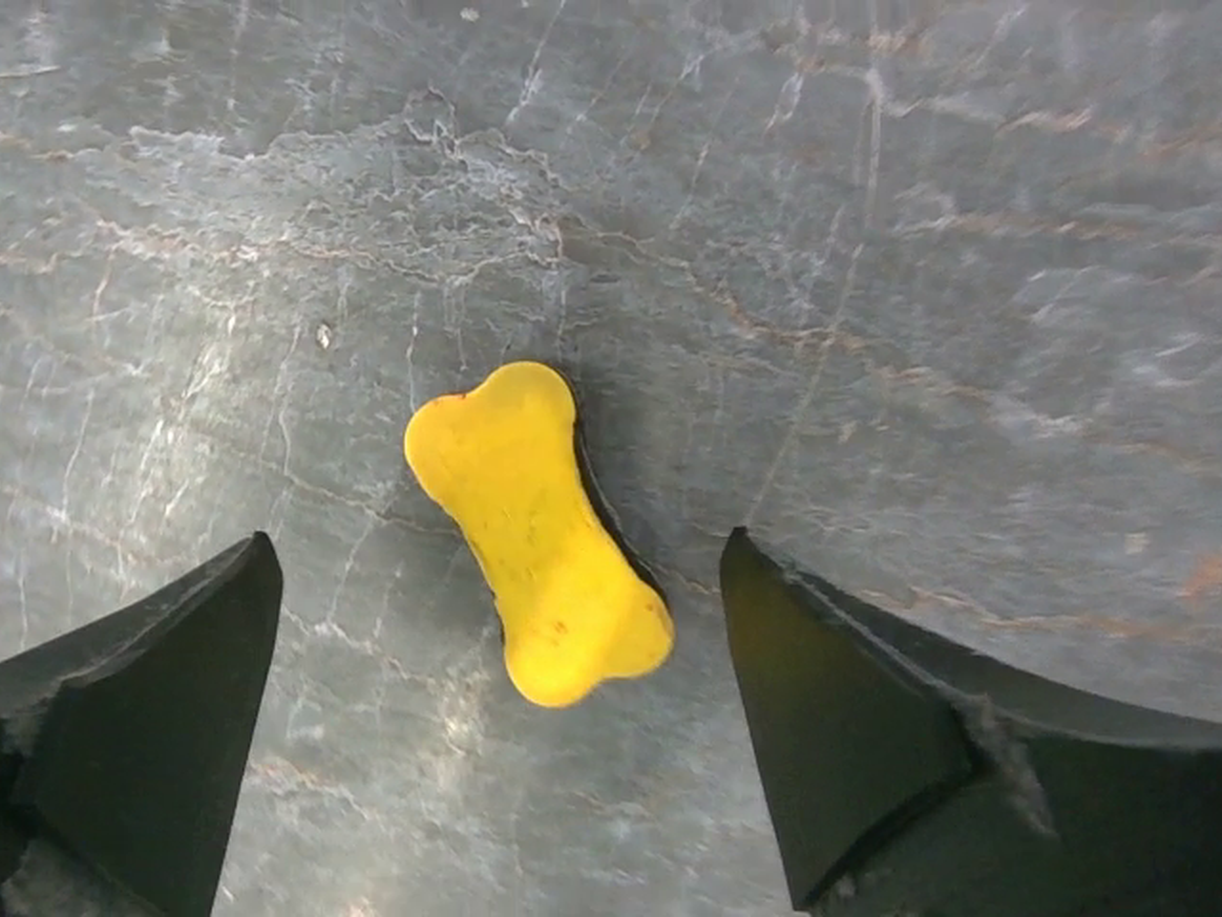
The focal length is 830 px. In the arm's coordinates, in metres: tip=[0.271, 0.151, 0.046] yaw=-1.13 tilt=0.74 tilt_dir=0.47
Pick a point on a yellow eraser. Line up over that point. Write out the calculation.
Yellow eraser: at (493, 457)
Spot straight below the gripper: (504, 526)
Error right in the image: about -0.002 m
Error up in the image: about 0.014 m
Image right, in the arm's axes = (cos(yaw), sin(yaw)) = (cos(-1.13), sin(-1.13)) = (0.427, -0.904)
Image up, in the arm's axes = (-sin(yaw), cos(yaw)) = (0.904, 0.427)
Move = error right * image right + error up * image up = -0.002 * (0.427, -0.904) + 0.014 * (0.904, 0.427) = (0.012, 0.008) m
Target = tip + move = (0.271, 0.151) + (0.012, 0.008) = (0.283, 0.159) m
Length of the move = sqrt(0.012^2 + 0.008^2) = 0.014 m
Already lined up (within 0.02 m)? 0.014 < 0.02, so yes
